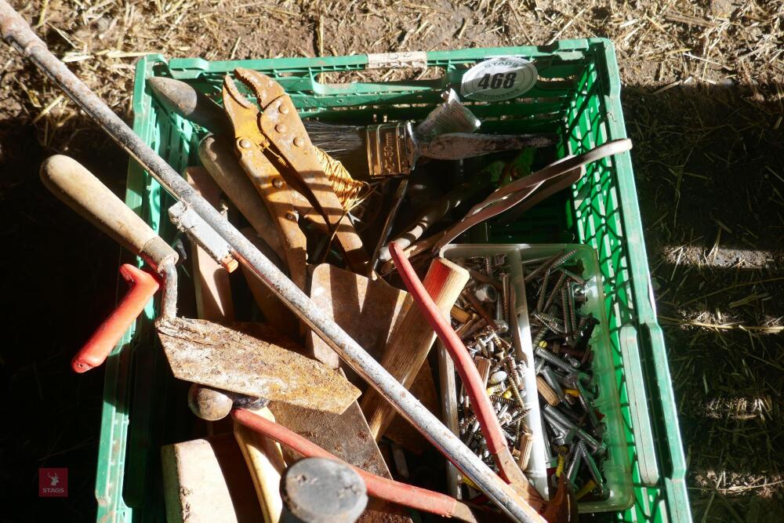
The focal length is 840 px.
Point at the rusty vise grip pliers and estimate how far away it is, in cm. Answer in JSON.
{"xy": [286, 157], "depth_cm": 64.0}
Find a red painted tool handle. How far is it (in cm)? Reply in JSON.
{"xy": [369, 479], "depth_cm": 57.1}
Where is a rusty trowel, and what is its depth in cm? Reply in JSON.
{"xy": [205, 339], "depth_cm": 58.9}
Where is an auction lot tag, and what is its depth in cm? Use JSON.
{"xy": [499, 79], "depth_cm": 67.0}
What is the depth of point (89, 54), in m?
0.816
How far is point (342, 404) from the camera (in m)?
0.591
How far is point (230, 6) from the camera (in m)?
0.849
